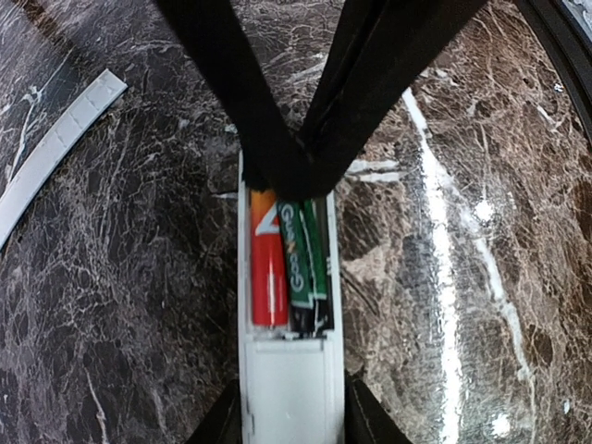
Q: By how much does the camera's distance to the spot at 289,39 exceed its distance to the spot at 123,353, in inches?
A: Approximately 1.3 inches
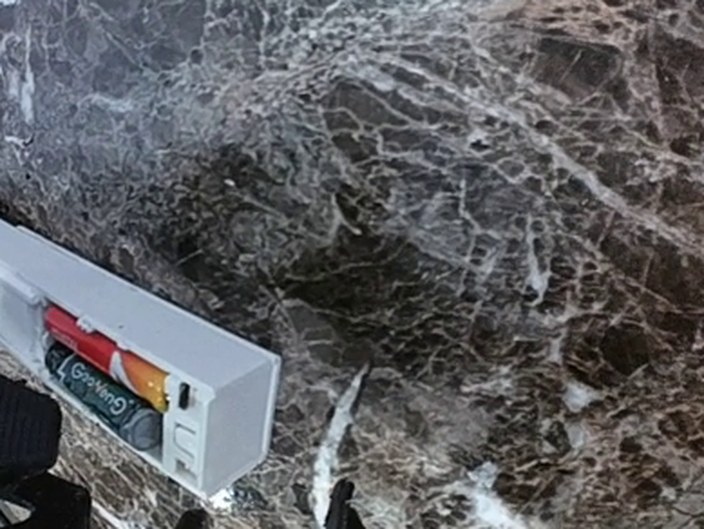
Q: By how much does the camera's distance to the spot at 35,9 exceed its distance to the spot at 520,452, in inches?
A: Approximately 1.7 inches
